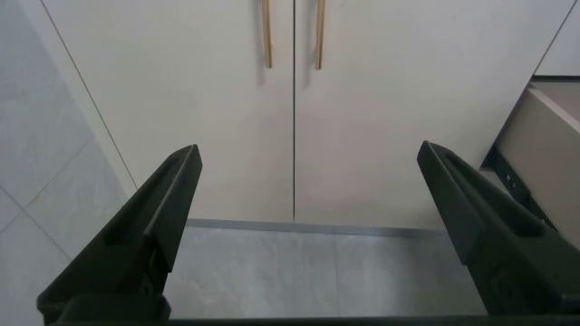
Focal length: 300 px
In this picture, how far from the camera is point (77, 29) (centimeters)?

about 47.4 centimeters

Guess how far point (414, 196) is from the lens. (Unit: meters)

about 0.676 meters

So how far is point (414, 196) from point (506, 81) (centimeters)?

about 29.8 centimeters

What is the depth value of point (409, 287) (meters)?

about 0.754 meters

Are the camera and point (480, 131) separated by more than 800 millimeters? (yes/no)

no

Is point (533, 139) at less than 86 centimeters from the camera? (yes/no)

yes

